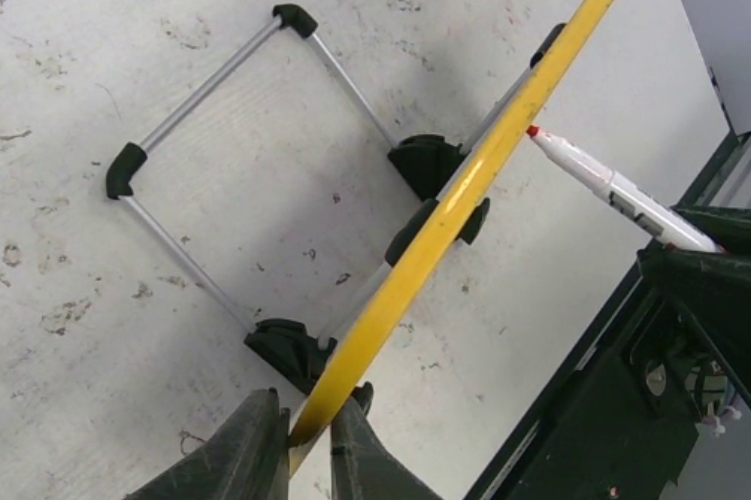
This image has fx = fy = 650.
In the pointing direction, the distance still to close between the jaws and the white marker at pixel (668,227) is 3.2 inches.
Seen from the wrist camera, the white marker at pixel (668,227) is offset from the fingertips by 4.6 inches right.
